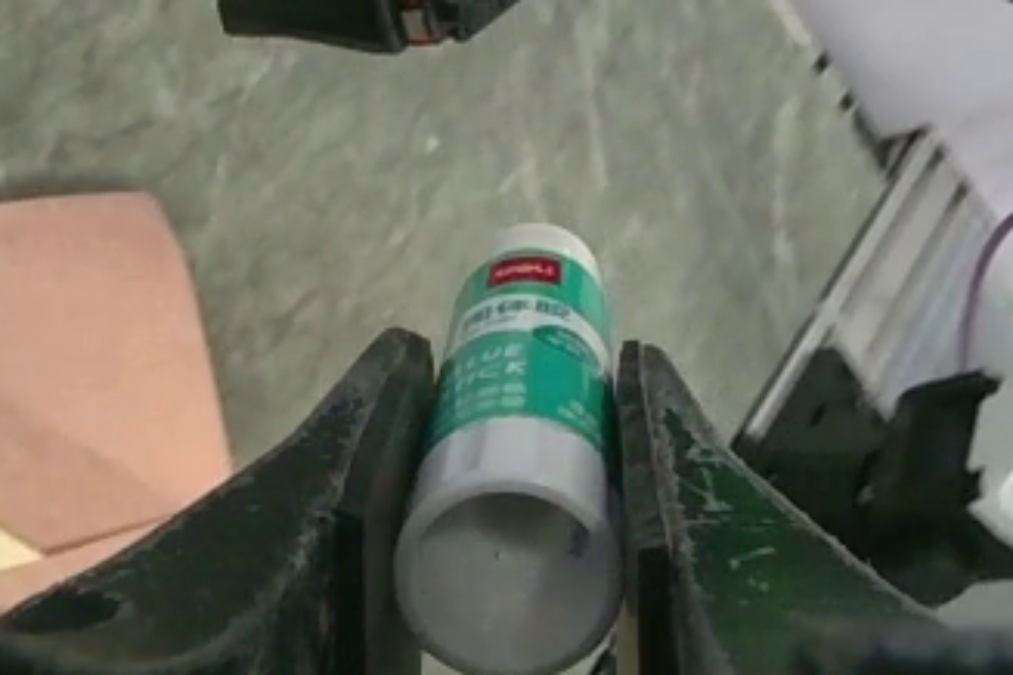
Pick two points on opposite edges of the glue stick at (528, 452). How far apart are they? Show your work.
Actual size ≈ 1.4 cm
Edges: (429, 452), (611, 452)
Size in pixels = 611 - 429 = 182 px
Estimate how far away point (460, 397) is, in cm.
11.8
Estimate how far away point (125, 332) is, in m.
0.456
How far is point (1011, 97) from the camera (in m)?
0.805
